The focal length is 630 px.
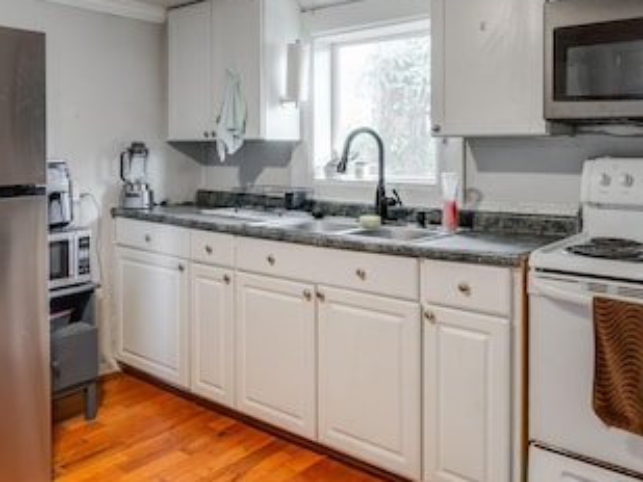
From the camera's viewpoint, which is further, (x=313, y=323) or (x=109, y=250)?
(x=109, y=250)

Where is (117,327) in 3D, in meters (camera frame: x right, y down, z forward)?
(-1.17, 0.48, 3.61)

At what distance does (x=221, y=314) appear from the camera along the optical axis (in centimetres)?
300

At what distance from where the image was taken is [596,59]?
2166mm

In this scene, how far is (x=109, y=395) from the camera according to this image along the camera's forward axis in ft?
11.0

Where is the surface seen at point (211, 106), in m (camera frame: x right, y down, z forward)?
(-0.63, -0.76, 3.45)

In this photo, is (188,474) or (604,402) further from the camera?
(188,474)

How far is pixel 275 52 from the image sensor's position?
3.26 metres

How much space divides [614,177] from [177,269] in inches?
78.9

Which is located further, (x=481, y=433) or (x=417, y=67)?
(x=417, y=67)

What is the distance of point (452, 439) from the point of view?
2326 millimetres

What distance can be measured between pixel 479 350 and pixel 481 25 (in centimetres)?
124

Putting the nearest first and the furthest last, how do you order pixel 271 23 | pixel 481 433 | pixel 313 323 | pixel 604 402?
1. pixel 604 402
2. pixel 481 433
3. pixel 313 323
4. pixel 271 23

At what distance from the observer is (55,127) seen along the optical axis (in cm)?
320

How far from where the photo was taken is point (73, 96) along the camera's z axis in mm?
3278

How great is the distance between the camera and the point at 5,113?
2.05 metres

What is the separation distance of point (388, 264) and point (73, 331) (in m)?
1.59

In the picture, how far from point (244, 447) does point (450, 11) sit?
6.71 feet

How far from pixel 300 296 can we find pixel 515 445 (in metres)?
0.97

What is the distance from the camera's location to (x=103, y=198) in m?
3.49

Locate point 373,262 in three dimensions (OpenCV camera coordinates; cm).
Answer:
(19, 7, 244)

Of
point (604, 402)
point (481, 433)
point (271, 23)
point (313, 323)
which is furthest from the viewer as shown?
point (271, 23)

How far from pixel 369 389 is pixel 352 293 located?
37 centimetres
